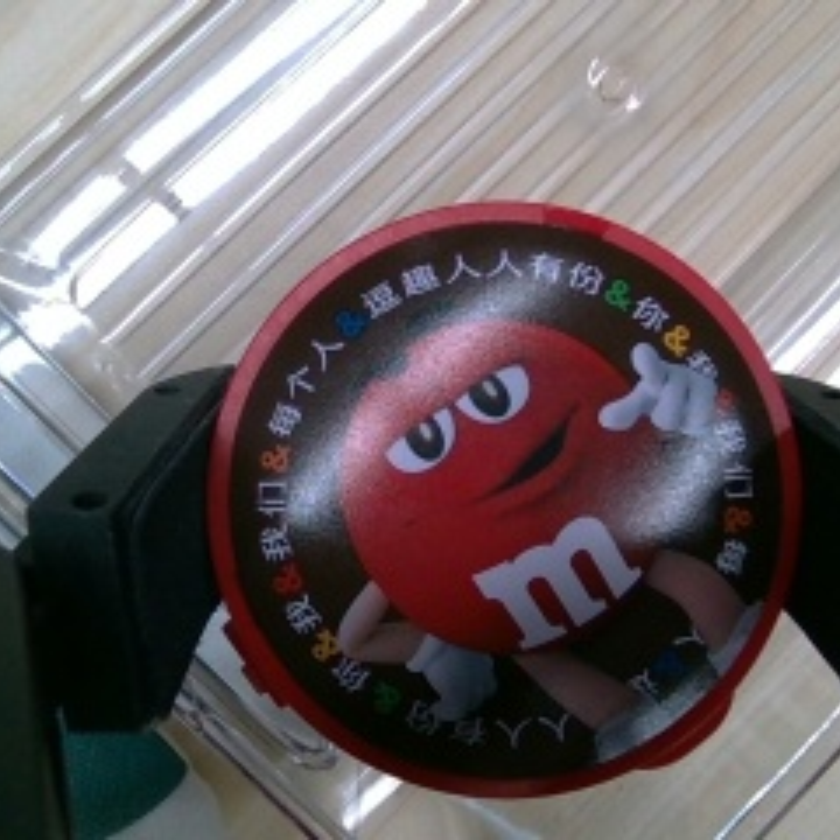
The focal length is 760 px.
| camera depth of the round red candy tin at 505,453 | 3.0 inches |
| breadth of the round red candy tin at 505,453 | 2.4 inches |
